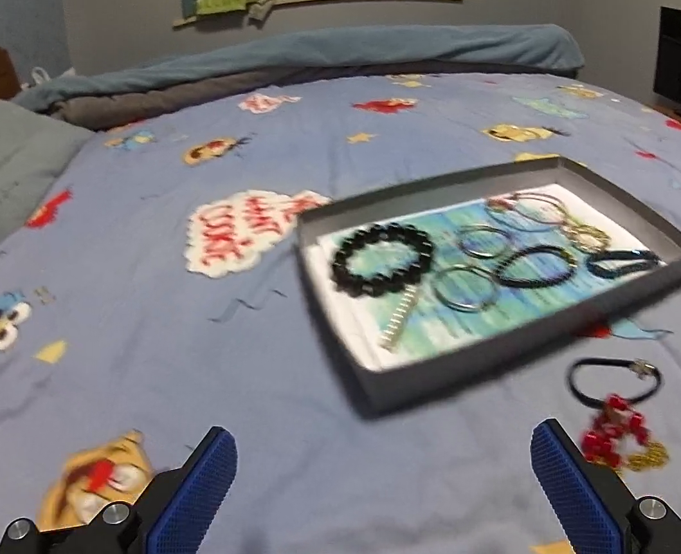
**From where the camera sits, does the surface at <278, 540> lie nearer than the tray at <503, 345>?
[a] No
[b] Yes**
[b]

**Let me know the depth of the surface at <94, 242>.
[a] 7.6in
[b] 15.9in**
[b]

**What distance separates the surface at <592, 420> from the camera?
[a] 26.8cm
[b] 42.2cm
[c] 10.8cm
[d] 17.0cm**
[d]

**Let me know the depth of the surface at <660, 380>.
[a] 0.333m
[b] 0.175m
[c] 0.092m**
[b]

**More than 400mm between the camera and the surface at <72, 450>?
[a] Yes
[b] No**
[b]

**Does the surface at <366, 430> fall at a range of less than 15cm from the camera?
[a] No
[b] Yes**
[a]

